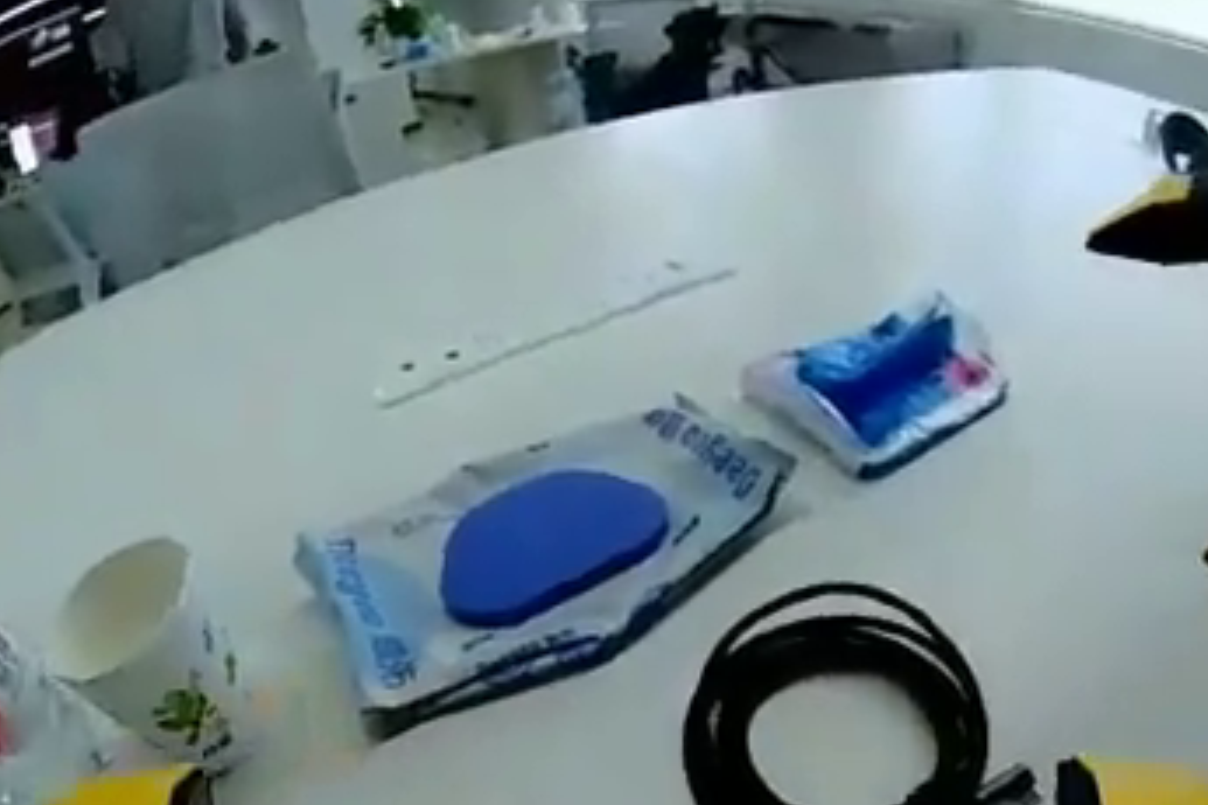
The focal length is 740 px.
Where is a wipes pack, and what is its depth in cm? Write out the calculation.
Position in the image: (379, 565)
Edge pixels: (340, 629), (785, 480)
Apparent size = √((785 − 340)² + (629 − 480)²) = 469 px
Physical size ≈ 20.7 cm
Distance = focal length × physical size / apparent size = 740 × 20.7 / 469 = 32.7 cm
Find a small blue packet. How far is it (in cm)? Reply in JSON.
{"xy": [877, 390], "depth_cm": 38.7}
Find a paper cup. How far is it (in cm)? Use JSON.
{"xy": [145, 652], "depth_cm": 21.1}
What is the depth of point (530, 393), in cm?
46.0
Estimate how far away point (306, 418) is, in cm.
47.5
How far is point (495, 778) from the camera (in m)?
0.252
